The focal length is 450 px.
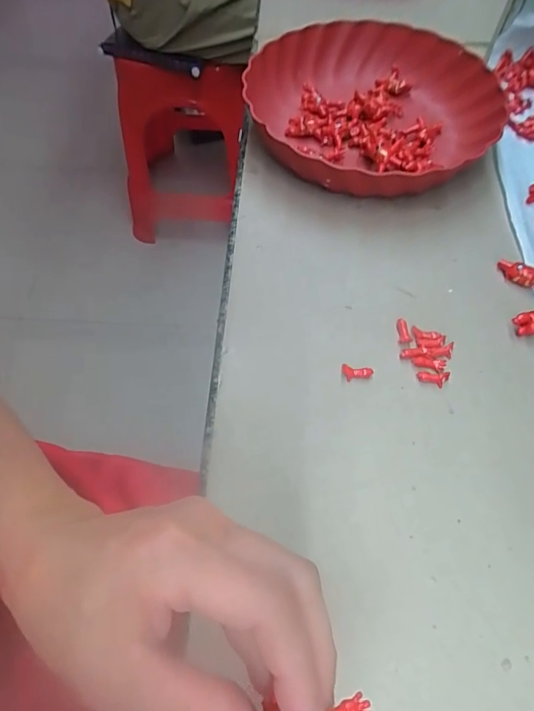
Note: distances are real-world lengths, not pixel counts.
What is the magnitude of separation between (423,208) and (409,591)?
314mm

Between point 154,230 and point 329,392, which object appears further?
point 154,230

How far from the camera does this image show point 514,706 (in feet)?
0.77

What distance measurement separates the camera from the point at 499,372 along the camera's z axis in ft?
1.09

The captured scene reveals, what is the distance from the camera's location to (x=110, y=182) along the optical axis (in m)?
1.44

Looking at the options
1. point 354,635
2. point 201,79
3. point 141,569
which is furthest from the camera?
point 201,79

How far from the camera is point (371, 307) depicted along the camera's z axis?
0.35 metres

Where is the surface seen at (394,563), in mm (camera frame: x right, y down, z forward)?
(76, 124, 267)

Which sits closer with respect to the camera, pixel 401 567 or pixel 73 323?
pixel 401 567

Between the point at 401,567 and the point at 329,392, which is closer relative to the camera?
the point at 401,567

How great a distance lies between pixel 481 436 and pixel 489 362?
62 millimetres

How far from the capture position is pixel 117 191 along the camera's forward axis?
1.46m

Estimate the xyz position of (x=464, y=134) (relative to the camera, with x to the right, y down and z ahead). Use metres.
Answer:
(0.195, -0.218, 0.444)

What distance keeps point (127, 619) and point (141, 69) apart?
3.530 feet

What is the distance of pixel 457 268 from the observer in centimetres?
37.6

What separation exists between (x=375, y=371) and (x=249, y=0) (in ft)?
2.61

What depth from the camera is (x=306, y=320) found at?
1.156ft

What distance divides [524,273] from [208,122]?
121.6 cm

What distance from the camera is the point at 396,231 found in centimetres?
39.3

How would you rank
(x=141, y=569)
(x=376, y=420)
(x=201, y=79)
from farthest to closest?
(x=201, y=79) > (x=376, y=420) > (x=141, y=569)

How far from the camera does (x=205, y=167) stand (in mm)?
1486

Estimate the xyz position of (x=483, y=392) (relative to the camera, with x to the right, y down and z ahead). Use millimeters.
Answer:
(155, 26, 323)

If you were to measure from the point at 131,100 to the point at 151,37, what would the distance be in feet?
0.49
